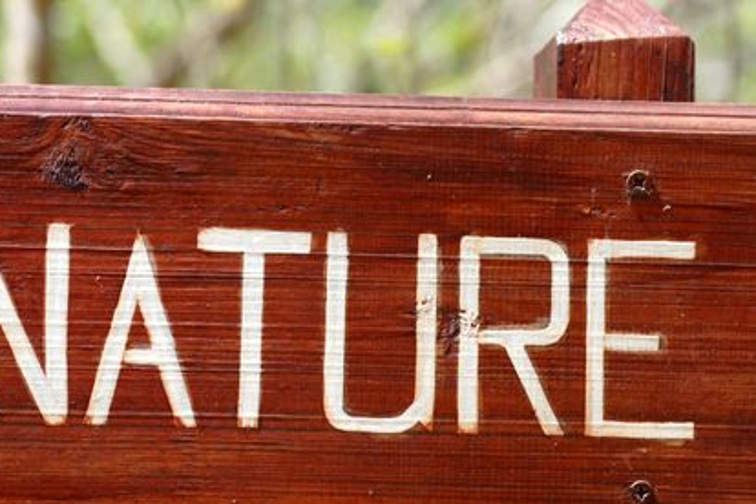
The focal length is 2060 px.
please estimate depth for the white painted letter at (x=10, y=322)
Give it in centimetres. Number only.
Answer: 75
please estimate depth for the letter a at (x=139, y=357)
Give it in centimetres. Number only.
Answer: 75
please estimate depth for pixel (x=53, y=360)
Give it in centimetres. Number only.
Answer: 75
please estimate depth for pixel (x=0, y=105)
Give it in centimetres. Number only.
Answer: 75
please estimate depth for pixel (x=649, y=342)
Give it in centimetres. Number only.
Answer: 75
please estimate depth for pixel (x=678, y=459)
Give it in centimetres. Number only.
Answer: 75
